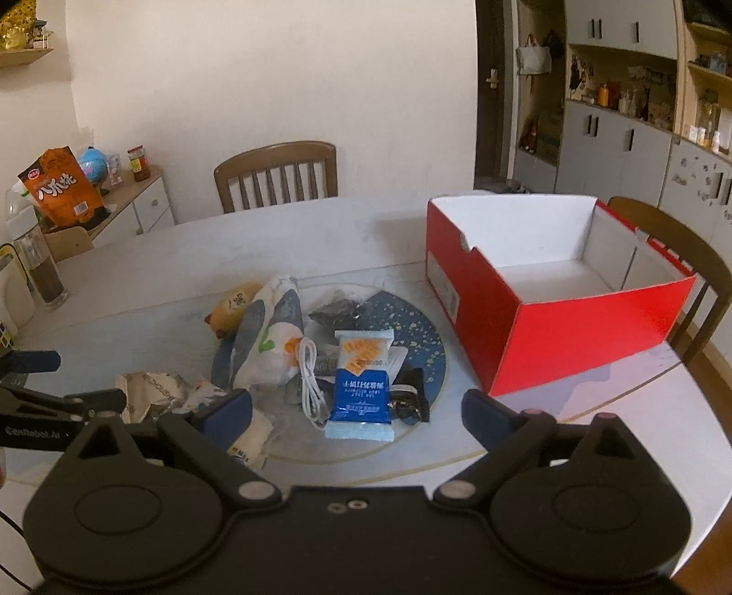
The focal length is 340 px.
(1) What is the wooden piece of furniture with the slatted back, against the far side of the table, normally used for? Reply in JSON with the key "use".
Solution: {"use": "sitting on"}
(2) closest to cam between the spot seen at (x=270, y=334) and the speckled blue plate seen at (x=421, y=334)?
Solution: The spot seen at (x=270, y=334).
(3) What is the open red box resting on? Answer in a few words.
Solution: The white table
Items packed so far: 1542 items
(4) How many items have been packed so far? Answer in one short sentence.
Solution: So far, 1542 items have been packed.
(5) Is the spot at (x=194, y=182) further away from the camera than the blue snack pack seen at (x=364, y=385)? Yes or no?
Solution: Yes.
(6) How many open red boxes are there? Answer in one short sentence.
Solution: There is one open red box.
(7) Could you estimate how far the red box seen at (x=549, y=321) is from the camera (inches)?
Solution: 9.1 inches.
